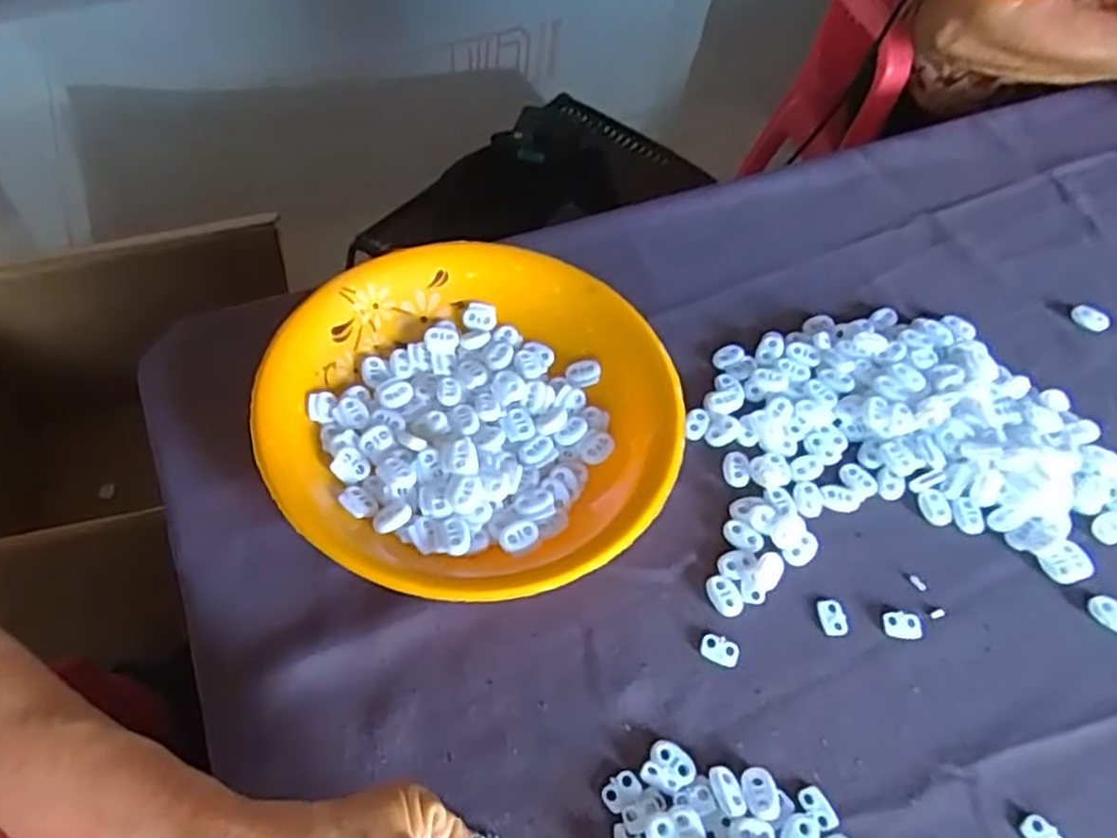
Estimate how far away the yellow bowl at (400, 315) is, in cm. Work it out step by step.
Edges: (249, 421), (684, 421)
Physical size ≈ 25.9 cm
Size in pixels = 684 − 249 = 435 px
Focal length ≈ 740 px
Distance from the camera = focal length × physical size / size in pixels = 740 × 25.9 / 435 = 44.1 cm
